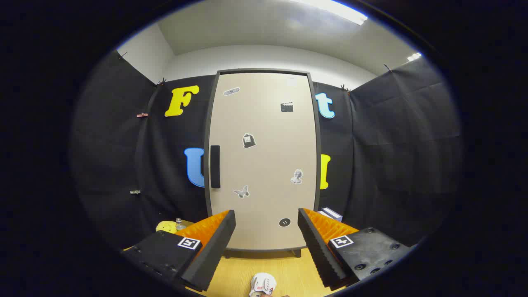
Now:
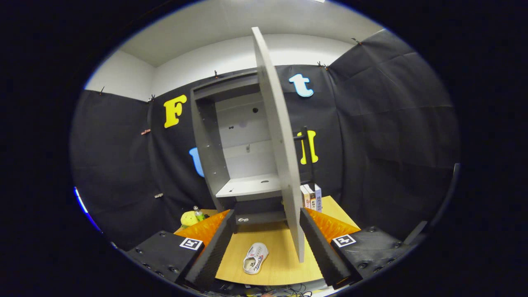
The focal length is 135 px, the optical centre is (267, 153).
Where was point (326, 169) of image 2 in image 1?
[333, 197]
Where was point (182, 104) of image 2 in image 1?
[192, 94]
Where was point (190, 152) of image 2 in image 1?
[186, 151]
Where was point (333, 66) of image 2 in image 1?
[356, 91]
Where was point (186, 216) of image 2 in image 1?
[164, 226]
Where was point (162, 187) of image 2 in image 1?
[142, 184]
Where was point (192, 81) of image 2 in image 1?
[211, 74]
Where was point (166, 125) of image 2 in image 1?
[166, 114]
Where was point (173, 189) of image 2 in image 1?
[154, 189]
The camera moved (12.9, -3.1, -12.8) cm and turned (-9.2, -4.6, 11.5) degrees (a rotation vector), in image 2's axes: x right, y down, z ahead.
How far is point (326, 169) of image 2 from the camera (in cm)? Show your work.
In image 1: (333, 197)
Lens distortion: too large to triangulate
Depth by eye ≈ 102.1 cm
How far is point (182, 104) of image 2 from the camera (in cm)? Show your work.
In image 1: (192, 94)
Lens distortion: too large to triangulate
Depth by eye ≈ 91.3 cm
